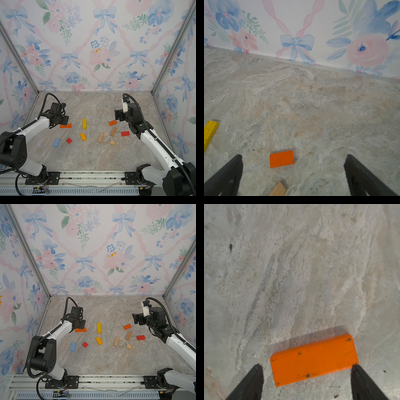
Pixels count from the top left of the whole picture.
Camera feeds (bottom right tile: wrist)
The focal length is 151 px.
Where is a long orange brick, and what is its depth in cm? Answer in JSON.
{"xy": [314, 359], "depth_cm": 15.6}
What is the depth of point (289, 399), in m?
0.167
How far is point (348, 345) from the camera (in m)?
0.154
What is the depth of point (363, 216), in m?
0.179
